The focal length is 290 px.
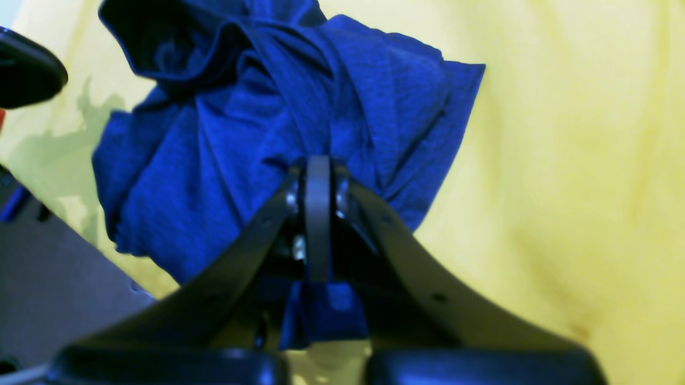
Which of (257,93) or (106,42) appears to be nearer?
(257,93)

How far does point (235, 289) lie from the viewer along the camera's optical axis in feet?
0.19

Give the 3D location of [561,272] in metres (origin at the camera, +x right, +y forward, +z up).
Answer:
(0.106, 0.142, -0.039)

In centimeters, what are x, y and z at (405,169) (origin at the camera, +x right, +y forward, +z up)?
(2.9, 13.8, 1.1)

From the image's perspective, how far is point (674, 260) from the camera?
5.07 inches

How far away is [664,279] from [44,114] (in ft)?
1.52

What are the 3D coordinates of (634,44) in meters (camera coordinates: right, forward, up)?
(0.137, 0.135, 0.070)

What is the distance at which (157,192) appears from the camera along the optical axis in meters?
0.16

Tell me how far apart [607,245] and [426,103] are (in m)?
0.11

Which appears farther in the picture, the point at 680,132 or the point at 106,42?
the point at 106,42

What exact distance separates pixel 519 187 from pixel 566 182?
0.069ft

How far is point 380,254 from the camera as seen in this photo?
0.232 ft

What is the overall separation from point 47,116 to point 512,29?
0.38m

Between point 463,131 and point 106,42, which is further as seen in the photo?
point 106,42

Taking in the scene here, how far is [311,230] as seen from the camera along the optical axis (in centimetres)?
9.2

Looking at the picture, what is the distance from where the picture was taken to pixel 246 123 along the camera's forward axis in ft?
0.51

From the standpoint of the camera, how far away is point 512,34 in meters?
0.15

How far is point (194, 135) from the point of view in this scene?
6.30 inches

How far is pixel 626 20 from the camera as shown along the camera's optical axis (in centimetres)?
13.6

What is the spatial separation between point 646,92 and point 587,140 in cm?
3.2

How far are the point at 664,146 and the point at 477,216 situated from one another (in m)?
0.09
